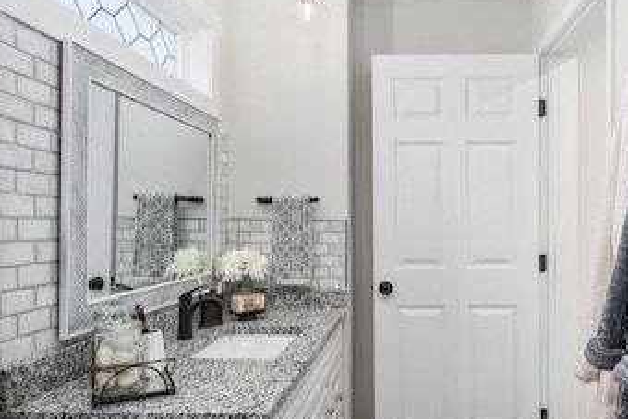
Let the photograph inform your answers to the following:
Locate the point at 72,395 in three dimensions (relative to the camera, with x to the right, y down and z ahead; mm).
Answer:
(-591, 477, 1435)

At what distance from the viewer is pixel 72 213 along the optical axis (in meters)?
1.62

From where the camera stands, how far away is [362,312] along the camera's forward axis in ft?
9.46

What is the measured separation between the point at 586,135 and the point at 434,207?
93 cm

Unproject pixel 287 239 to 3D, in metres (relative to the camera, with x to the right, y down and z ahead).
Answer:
(-0.11, 0.15, 2.66)

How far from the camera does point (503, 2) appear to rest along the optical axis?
9.60 feet

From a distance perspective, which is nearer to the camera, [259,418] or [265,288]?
[259,418]

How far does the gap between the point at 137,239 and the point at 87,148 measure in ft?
1.36

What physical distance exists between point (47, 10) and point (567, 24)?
191 cm

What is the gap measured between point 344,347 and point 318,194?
0.78m

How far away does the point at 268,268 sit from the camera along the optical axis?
270cm

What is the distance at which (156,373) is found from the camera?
1413 mm

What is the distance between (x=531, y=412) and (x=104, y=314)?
2.08 metres

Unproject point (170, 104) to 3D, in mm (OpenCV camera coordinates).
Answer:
(-528, -398, 2224)

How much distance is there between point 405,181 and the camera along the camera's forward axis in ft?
8.77

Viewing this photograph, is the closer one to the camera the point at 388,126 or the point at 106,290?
the point at 106,290

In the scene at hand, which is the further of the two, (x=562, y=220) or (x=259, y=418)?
(x=562, y=220)

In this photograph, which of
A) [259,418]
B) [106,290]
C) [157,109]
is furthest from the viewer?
[157,109]

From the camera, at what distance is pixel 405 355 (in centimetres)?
262

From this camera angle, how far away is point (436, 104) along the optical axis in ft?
8.74

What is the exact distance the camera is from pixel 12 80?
1.47 m

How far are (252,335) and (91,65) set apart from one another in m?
1.14

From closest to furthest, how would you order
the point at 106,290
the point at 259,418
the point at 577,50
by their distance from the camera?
the point at 259,418 → the point at 106,290 → the point at 577,50
